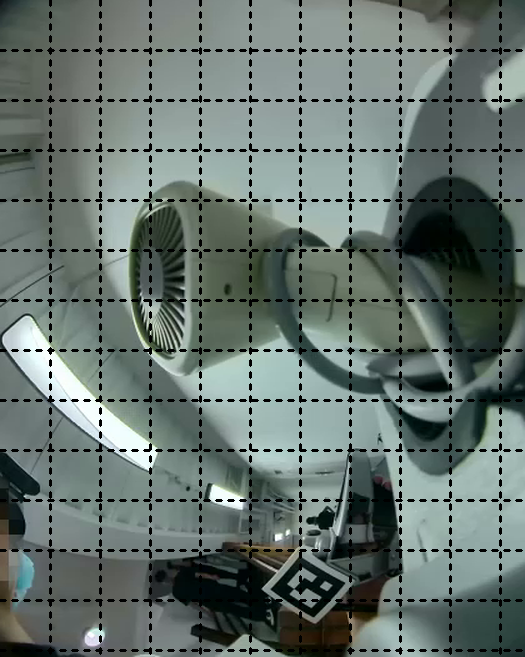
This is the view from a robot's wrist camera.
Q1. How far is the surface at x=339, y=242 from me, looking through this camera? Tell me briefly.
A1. 71.9 centimetres, roughly.

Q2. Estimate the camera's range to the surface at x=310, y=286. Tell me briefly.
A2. Close to 7.5 centimetres.

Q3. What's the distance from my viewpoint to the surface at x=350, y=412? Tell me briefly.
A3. Approximately 149.7 centimetres.

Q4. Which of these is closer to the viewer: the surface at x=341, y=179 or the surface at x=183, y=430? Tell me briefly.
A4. The surface at x=341, y=179, by the look of it.

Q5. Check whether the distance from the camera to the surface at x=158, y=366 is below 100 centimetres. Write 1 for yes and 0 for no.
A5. 0

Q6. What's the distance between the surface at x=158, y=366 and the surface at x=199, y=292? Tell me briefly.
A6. I get 161.0 centimetres.

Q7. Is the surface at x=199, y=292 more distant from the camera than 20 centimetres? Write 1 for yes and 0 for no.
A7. 0

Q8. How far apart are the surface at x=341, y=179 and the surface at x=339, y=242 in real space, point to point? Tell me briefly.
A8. 25.9 centimetres

